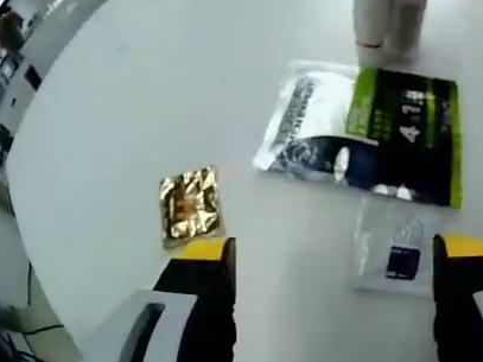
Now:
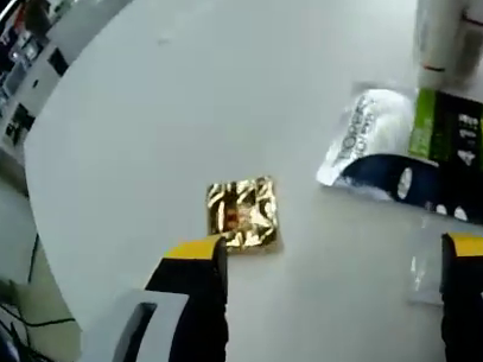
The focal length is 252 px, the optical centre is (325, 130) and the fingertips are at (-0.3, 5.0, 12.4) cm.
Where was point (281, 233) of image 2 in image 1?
[224, 219]
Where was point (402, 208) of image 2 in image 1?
[341, 189]
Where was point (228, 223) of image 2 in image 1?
[178, 214]
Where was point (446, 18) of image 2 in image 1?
out of view
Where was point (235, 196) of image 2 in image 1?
[183, 187]
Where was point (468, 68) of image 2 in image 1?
[407, 41]
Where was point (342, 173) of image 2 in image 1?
[278, 157]
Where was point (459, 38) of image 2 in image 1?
[393, 11]
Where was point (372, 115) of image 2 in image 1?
[308, 98]
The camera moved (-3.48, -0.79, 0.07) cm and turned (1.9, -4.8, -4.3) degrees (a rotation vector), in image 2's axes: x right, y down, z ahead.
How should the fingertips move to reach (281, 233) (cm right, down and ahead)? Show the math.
In image 1: (224, 219)
Lens distortion: too large to triangulate
Depth ≈ 17.5 cm
Right of the camera ≈ -3.2 cm
Down from the camera ≈ 7.6 cm
Offset = (right, down, depth) − fingertips = (-3.2, 7.6, 17.5) − (-0.3, 5.0, 12.4) = (-2.9, 2.6, 5.1) cm
Between the fingers? no
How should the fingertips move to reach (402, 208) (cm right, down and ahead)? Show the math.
In image 1: (341, 189)
Lens distortion: too large to triangulate
Depth ≈ 17.4 cm
Right of the camera ≈ 5.8 cm
Down from the camera ≈ 5.7 cm
Offset = (right, down, depth) − fingertips = (5.8, 5.7, 17.4) − (-0.3, 5.0, 12.4) = (6.1, 0.7, 5.0) cm
Between the fingers? no
